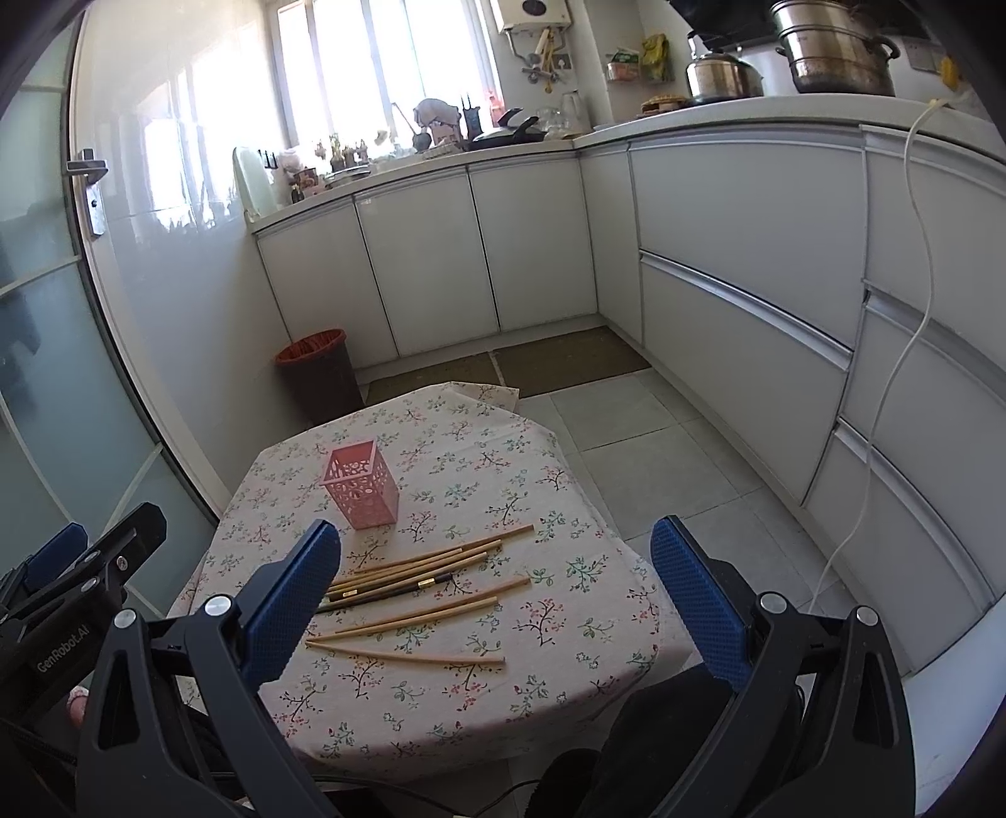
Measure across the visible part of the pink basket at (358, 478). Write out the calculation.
Actual size ~ 12.4 cm
Opposite edges: (340, 447), (378, 525)
Size in pixels = sqrt((378 - 340)**2 + (525 - 447)**2) = 87 px
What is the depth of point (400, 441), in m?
0.688
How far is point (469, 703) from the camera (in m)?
0.298
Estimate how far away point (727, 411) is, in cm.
79.0
